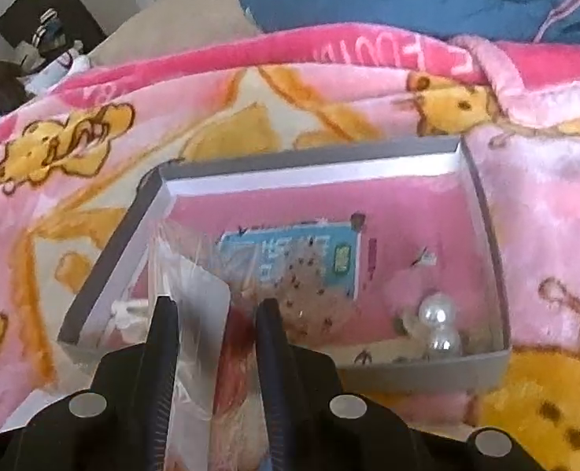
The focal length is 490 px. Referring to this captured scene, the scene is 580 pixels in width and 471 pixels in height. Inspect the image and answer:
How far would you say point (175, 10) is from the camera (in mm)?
1248

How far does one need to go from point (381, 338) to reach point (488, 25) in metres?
0.43

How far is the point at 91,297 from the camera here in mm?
365

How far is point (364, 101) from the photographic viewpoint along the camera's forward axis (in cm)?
52.6

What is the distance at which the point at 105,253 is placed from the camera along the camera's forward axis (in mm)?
391

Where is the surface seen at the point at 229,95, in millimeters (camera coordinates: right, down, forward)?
(-79, -188, 629)

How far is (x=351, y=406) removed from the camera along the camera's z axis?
82mm

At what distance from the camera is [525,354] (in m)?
0.28

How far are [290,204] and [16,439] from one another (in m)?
0.39

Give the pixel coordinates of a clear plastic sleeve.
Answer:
(197, 352)

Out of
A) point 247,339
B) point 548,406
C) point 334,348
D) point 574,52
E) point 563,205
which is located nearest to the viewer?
point 247,339

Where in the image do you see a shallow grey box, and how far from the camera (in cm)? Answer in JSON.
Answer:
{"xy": [484, 228], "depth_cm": 33.8}

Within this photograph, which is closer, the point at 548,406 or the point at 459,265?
the point at 548,406

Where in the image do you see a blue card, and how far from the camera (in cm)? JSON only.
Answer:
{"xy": [276, 252], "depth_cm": 39.8}

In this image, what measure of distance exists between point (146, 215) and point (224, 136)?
162 millimetres

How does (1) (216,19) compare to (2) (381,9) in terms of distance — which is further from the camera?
(1) (216,19)

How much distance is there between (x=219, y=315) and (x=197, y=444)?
5.1 cm

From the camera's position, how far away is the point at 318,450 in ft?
0.24

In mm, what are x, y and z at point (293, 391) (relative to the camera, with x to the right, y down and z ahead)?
(1, 29, 86)

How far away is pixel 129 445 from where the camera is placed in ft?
0.23
